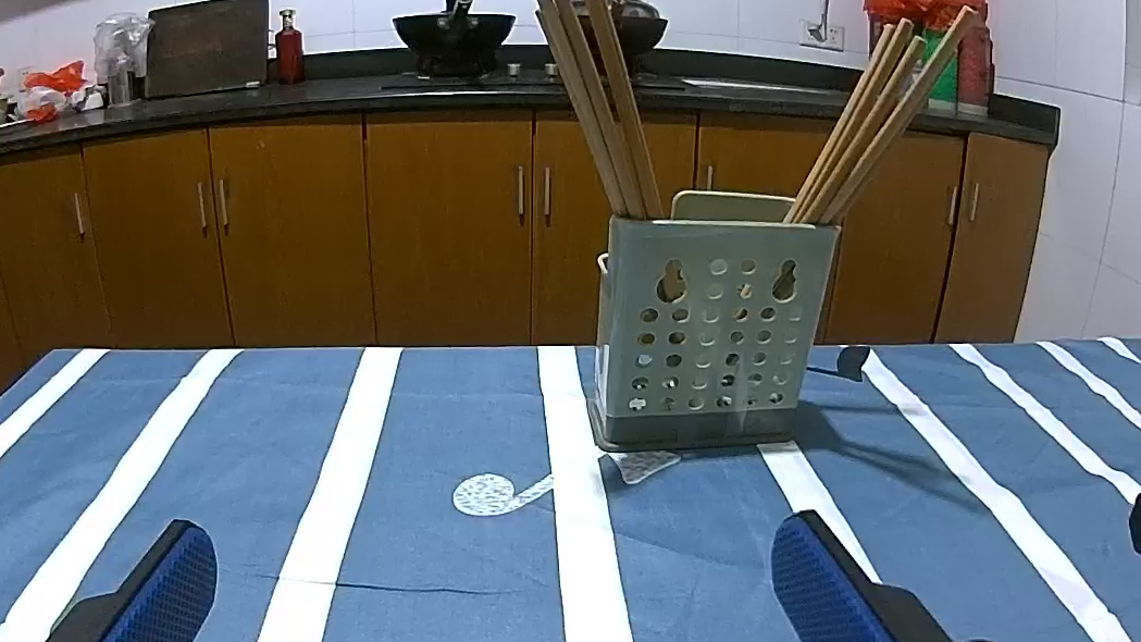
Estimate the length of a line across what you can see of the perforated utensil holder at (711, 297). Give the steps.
Real span ≈ 15.7 cm
Edges: (705, 445), (722, 192)
Span in pixels = √((722 − 705)² + (445 − 192)²) = 254 px
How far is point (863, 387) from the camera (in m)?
0.463
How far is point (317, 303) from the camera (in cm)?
161.8
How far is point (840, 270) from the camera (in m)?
1.591
